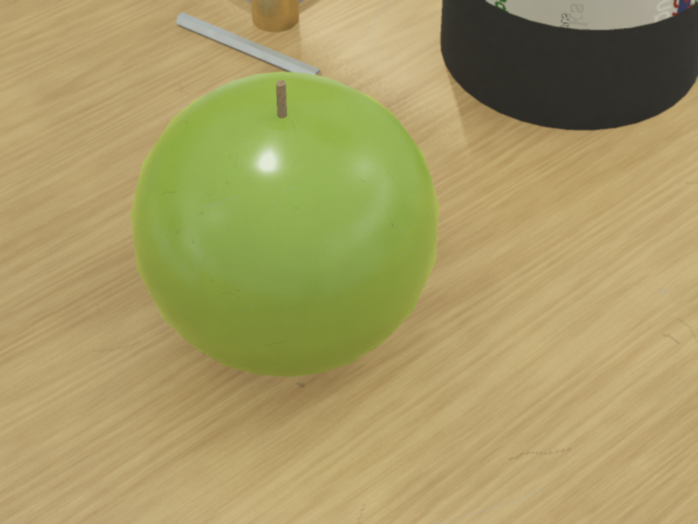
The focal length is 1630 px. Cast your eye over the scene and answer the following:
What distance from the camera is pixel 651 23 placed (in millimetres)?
493

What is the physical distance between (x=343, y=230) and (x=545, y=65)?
0.13 meters

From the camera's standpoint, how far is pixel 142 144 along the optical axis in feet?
1.69

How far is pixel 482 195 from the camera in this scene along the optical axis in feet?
1.63

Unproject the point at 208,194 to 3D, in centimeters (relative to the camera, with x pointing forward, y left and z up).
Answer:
(39.9, 3.4, 1.7)

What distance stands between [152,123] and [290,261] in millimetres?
142

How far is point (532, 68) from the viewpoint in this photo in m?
0.51

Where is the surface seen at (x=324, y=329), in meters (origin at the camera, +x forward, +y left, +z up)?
(0.406, 0.006, -0.017)

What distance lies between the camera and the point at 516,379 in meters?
0.45

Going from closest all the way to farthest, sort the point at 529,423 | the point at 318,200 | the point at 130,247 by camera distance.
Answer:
the point at 318,200 → the point at 529,423 → the point at 130,247

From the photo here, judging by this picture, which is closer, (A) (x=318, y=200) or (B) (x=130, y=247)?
(A) (x=318, y=200)

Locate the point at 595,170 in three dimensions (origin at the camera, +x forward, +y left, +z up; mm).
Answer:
(506, -77, 28)

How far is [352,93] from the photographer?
0.42m

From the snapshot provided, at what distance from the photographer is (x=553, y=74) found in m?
0.51

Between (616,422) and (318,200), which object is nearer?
(318,200)

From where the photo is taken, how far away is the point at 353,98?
16.53 inches

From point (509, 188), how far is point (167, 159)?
0.13 m

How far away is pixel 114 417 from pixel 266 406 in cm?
4.1

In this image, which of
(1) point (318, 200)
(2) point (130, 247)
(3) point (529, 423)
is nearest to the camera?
(1) point (318, 200)

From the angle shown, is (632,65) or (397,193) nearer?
(397,193)

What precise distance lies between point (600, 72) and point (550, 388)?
11.2cm

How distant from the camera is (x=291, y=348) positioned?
16.09 inches

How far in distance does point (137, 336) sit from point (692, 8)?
0.648 ft
